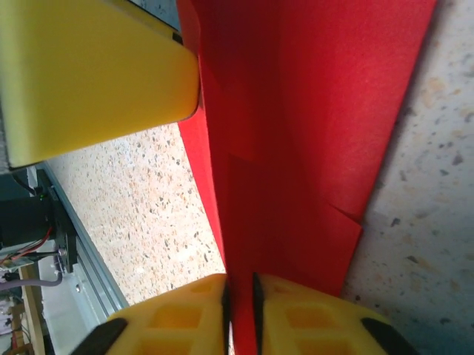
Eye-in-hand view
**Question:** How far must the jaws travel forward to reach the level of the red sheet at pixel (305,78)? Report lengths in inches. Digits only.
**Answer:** 0.5

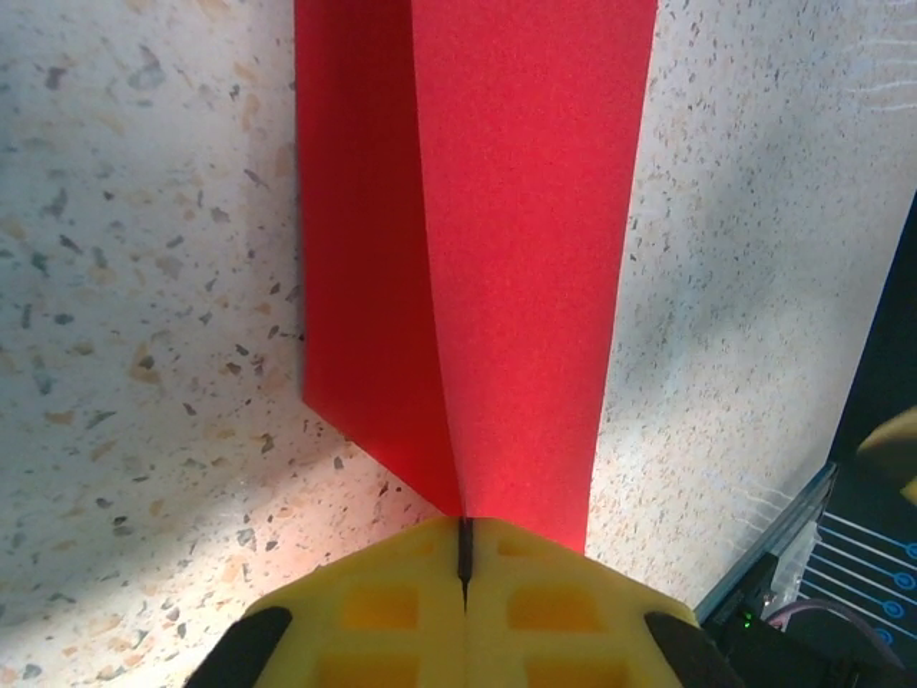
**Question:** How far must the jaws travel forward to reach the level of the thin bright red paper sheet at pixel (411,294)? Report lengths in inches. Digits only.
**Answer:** 0.5

